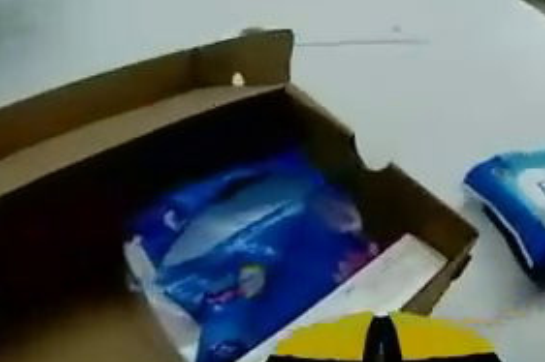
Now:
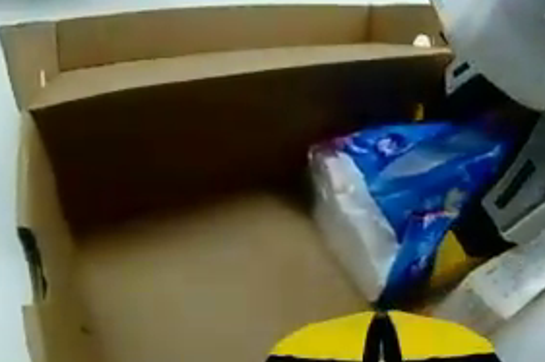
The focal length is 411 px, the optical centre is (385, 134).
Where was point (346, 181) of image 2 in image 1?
[142, 267]
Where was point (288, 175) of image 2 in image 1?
[112, 261]
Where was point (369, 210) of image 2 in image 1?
[162, 299]
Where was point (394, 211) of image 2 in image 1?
[185, 298]
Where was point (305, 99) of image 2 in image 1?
[87, 195]
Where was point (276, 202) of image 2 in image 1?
[105, 291]
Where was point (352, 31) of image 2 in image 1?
[178, 82]
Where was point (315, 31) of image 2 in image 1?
[141, 92]
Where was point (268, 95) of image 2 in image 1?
[49, 202]
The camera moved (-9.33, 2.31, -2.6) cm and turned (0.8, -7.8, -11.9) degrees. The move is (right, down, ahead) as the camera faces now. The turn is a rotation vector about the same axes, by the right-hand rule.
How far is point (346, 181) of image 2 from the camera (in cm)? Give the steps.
Match in image 1: (142, 267)
Lens distortion: too large to triangulate
Depth by eye ≈ 22.3 cm
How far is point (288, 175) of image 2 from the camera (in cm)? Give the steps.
Match in image 1: (112, 261)
Lens distortion: too large to triangulate
Depth by eye ≈ 25.4 cm
